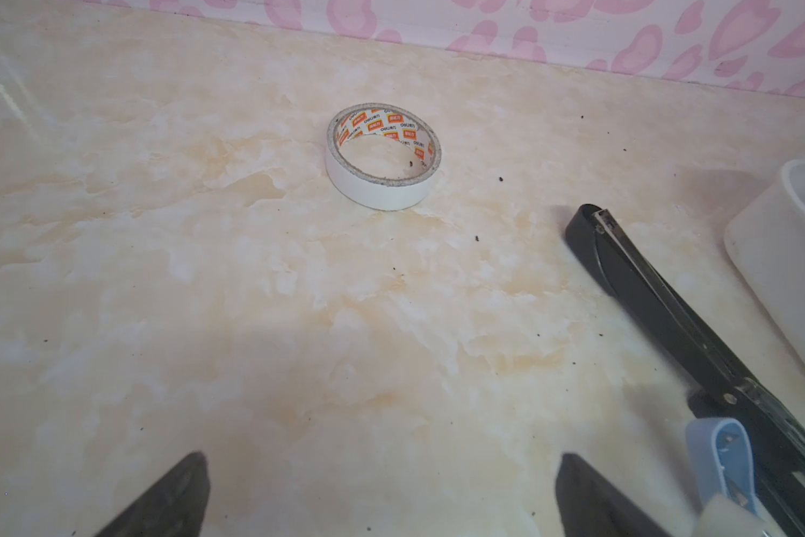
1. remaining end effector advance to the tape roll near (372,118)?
About 10.6in.
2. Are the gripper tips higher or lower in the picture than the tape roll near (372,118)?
Lower.
